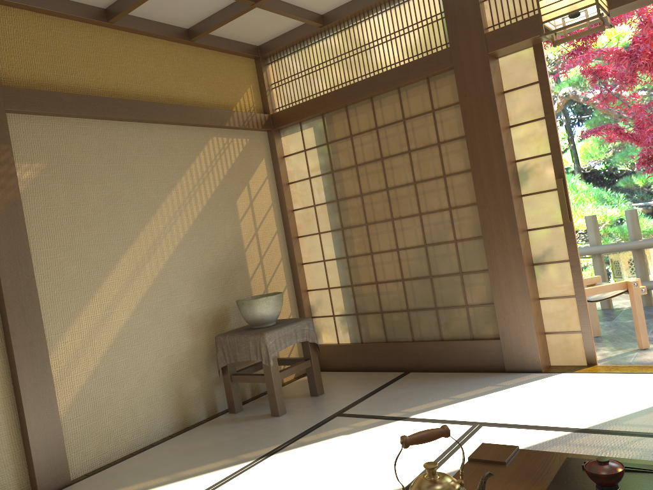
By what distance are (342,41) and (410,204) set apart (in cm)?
149

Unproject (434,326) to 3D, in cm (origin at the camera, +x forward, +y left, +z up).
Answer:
(446, -85, -64)

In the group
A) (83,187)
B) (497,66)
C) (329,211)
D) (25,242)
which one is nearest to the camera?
(25,242)

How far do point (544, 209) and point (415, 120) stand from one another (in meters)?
1.18

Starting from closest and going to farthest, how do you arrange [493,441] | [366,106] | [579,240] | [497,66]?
[493,441]
[497,66]
[366,106]
[579,240]

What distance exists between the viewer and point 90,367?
3.57 m

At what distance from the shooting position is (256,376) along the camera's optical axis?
158 inches

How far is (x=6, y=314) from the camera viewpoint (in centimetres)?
316

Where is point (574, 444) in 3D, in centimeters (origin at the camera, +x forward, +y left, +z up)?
(266, -117, -94)

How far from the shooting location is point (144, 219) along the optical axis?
159 inches

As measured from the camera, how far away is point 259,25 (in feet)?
15.3

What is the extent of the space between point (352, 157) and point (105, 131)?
1942 mm

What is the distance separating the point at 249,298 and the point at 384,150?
160cm

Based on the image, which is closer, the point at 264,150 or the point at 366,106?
the point at 366,106

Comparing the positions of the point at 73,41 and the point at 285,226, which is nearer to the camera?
the point at 73,41

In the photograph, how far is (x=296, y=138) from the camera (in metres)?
5.09

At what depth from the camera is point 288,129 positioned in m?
5.14

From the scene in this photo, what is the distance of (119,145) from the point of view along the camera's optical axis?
13.0 ft

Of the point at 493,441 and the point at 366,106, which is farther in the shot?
the point at 366,106

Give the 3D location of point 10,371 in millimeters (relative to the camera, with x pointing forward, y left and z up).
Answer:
(3206, 1791, -718)

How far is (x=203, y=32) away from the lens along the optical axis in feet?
14.4

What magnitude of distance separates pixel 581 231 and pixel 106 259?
7.95 m

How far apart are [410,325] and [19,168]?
3003 millimetres
